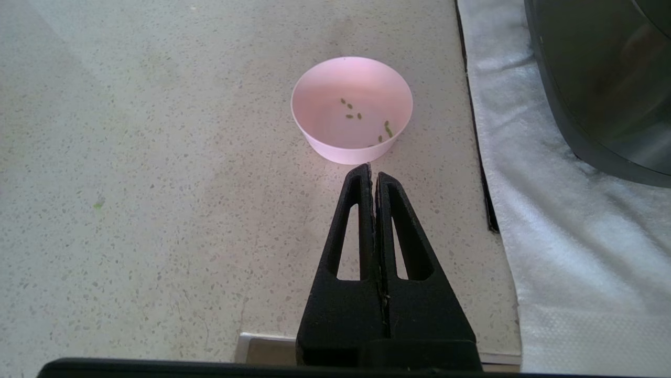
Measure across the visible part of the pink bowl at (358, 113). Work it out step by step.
True size ≈ 11.4 cm
Edge pixels: (305, 73), (394, 140)
Size in pixels = √((394 − 305)² + (140 − 73)²) = 111 px
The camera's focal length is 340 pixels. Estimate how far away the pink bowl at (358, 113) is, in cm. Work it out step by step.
Distance from the camera = focal length × true size / size in pixels = 340 × 11.4 / 111 = 34.9 cm
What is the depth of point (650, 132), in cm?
24.1
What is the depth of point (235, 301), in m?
0.280
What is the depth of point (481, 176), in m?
0.339
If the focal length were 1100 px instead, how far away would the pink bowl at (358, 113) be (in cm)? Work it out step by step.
Distance from the camera = focal length × true size / size in pixels = 1100 × 11.4 / 111 = 113.0 cm
